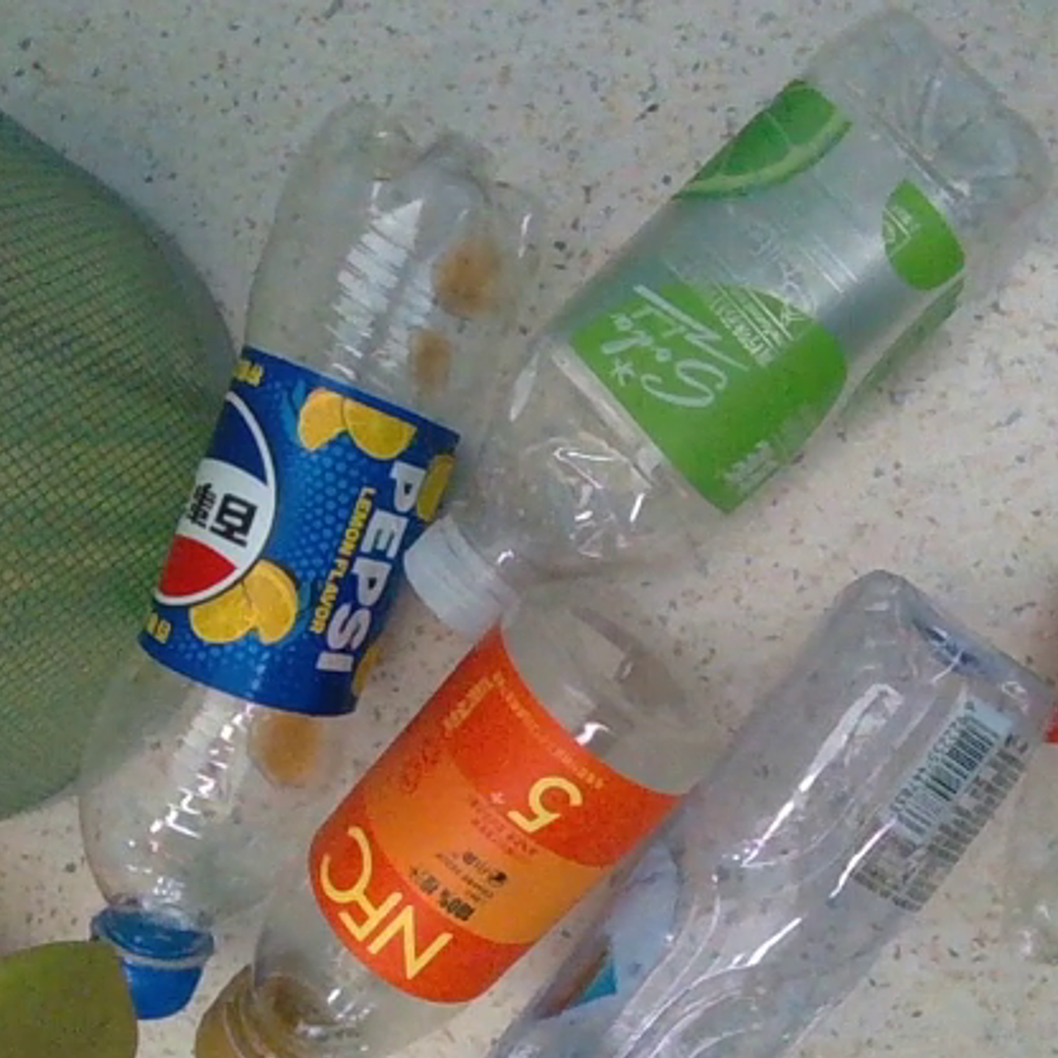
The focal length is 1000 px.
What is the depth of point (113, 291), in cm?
24.6
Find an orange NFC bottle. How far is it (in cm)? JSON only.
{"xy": [553, 751], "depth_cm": 20.3}
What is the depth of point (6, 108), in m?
0.316
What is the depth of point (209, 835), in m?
0.241
